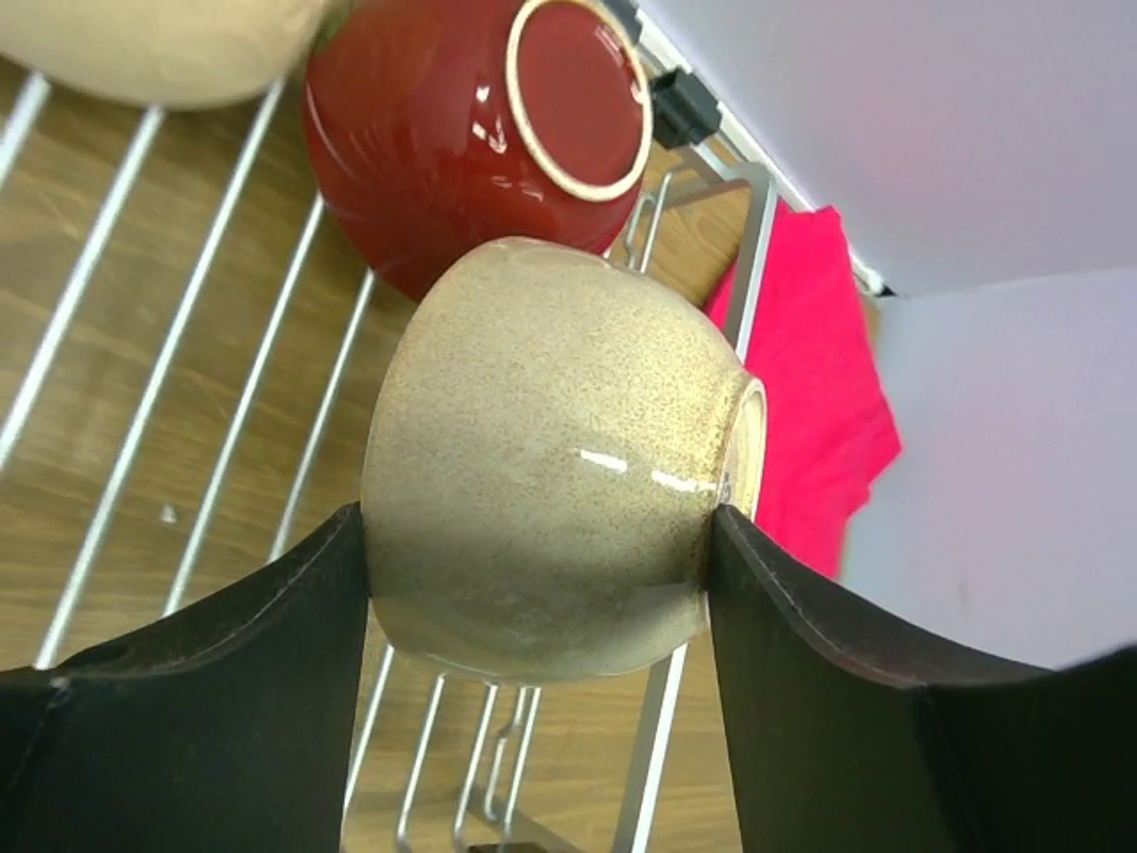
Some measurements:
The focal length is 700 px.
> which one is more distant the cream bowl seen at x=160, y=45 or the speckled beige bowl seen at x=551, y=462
cream bowl
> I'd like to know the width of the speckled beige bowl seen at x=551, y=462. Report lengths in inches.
2.7
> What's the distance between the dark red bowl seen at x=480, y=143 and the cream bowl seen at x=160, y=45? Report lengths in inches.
3.1
